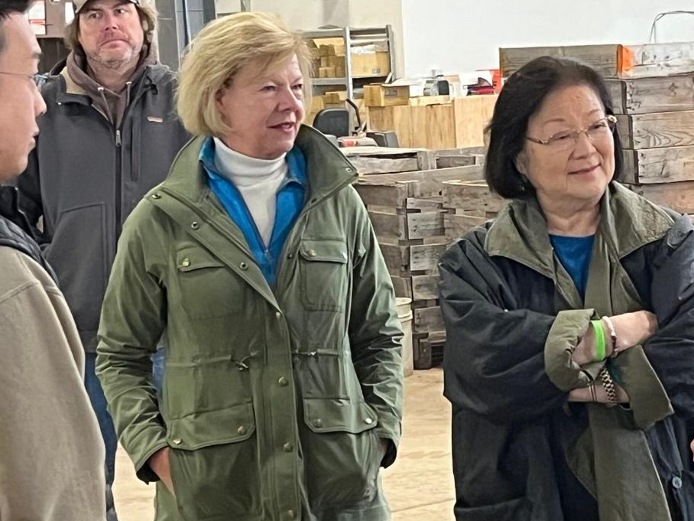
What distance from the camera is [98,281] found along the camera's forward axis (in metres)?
4.44

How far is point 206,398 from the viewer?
3.16 meters

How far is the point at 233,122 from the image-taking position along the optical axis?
3223mm

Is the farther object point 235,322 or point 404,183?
point 404,183

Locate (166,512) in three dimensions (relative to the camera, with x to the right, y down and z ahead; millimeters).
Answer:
(-363, 508, 3213)

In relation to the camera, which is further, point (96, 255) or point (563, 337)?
point (96, 255)

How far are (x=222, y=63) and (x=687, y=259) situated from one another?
40.4 inches

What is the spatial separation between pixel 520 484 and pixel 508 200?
1.95ft

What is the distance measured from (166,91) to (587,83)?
1.91 metres

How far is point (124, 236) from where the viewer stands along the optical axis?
3.28m

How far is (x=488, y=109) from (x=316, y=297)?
35.5 feet

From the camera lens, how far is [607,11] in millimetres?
16740

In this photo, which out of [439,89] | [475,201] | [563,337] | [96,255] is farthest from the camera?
[439,89]

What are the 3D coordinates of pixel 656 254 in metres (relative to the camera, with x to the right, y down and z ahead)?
(0.56, -0.01, 2.84)

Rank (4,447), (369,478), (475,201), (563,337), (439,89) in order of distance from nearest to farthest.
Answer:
1. (4,447)
2. (563,337)
3. (369,478)
4. (475,201)
5. (439,89)

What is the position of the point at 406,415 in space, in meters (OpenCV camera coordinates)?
(0.31, 0.82, 8.34)

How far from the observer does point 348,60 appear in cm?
1599

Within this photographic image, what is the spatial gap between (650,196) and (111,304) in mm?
4669

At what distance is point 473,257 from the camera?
291 centimetres

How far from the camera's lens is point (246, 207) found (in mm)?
3245

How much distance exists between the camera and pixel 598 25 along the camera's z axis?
659 inches

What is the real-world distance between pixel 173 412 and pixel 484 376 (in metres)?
0.75
